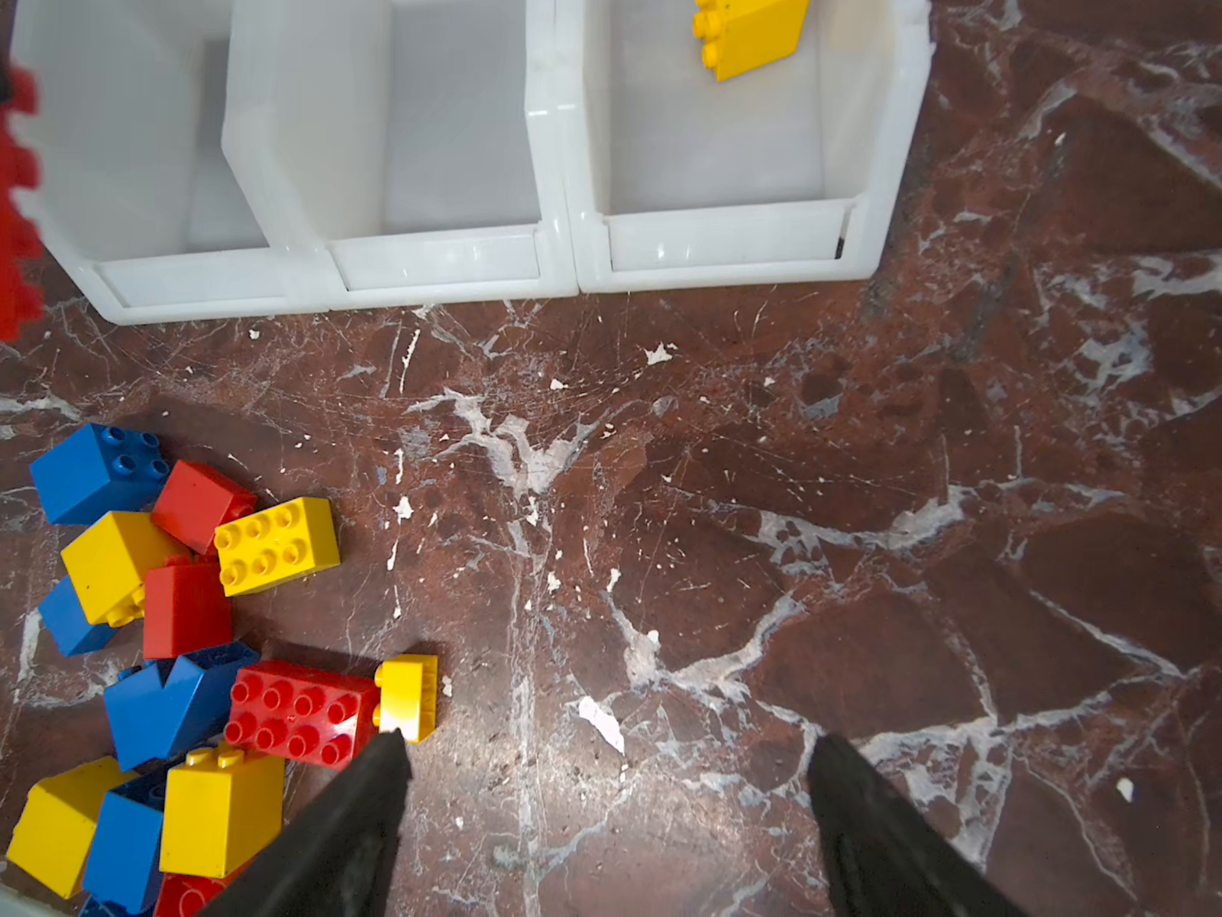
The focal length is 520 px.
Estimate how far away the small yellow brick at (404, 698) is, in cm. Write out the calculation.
Physical size ≈ 2.4 cm
Opposite edges: (380, 697), (436, 700)
Apparent size = √((436 - 380)² + (700 - 697)²) = 56 px
Depth = focal length × physical size / apparent size = 520 × 2.4 / 56 = 22.3 cm
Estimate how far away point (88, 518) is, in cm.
26.2
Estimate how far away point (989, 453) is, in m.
0.218
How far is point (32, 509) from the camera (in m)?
0.292
